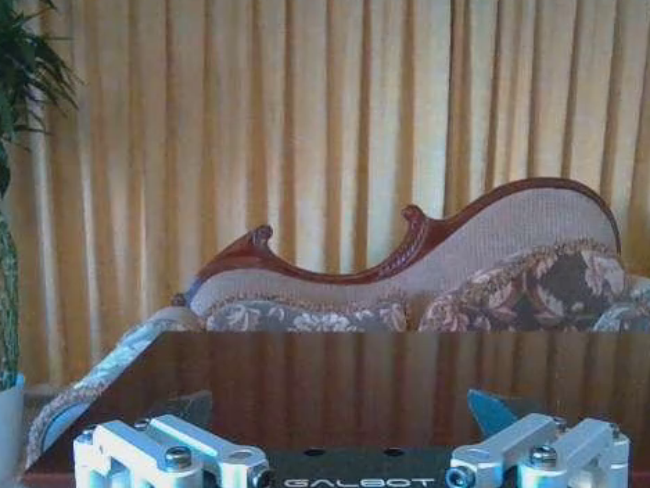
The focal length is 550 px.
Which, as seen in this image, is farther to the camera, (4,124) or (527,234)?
(527,234)

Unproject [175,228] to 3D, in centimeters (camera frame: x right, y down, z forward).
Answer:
(-69.8, -7.3, 254.3)

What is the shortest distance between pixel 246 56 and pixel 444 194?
109.2 cm

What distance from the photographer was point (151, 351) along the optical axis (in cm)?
78.6

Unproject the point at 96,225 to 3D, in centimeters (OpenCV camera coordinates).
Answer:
(-105.0, -8.5, 249.3)

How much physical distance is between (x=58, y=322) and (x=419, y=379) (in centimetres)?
227.4

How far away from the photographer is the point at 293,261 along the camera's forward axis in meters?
2.58

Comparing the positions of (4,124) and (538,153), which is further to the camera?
(538,153)

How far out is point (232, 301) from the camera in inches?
71.90

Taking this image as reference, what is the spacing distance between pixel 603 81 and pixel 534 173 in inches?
20.95

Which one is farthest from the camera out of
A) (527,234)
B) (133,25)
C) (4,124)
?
(133,25)

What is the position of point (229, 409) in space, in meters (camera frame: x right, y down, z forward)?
(-0.106, 0.183, 0.594)

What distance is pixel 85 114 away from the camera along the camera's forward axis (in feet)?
8.03

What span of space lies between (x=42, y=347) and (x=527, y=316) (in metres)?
2.13

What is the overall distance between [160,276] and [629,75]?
240.2cm

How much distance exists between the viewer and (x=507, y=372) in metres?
0.71

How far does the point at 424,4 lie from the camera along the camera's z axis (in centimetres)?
250.7

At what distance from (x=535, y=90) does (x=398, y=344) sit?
7.152ft

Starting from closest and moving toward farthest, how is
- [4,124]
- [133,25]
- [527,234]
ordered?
[4,124]
[527,234]
[133,25]

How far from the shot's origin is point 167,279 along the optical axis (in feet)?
8.43

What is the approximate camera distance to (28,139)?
2442 millimetres

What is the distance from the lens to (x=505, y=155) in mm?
2647

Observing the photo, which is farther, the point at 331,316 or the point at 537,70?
the point at 537,70
